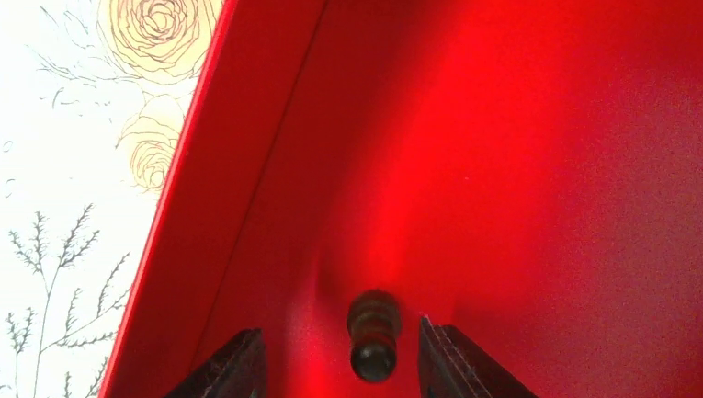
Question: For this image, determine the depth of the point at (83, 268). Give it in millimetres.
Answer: Approx. 124 millimetres.

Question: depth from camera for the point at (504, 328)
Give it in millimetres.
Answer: Approx. 113 millimetres.

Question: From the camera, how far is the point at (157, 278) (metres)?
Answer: Approx. 0.066 metres.

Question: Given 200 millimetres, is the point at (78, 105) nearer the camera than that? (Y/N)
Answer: Y.

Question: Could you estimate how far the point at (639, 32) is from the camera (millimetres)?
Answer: Approx. 100 millimetres.

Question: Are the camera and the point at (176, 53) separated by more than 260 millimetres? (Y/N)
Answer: N.

